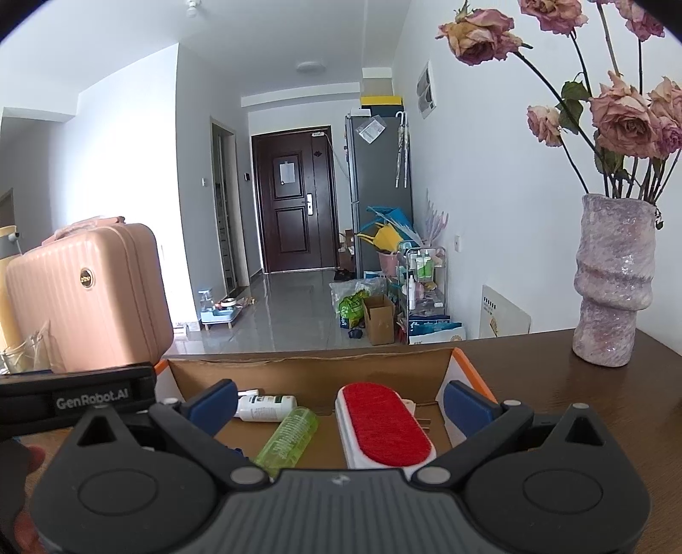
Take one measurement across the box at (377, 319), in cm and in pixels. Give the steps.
True span ≈ 19.9 cm
Edges: (365, 321), (394, 318)
Apparent span = √((394 - 365)² + (321 - 318)²) = 29 px
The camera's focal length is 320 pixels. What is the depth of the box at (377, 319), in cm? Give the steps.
Distance = focal length · true span / apparent span = 320 · 19.9 / 29 = 219.6 cm
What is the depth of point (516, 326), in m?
1.029
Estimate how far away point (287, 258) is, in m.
4.681
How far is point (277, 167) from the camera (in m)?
4.241
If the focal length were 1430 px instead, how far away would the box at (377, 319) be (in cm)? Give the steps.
Distance = focal length · true span / apparent span = 1430 · 19.9 / 29 = 981.3 cm
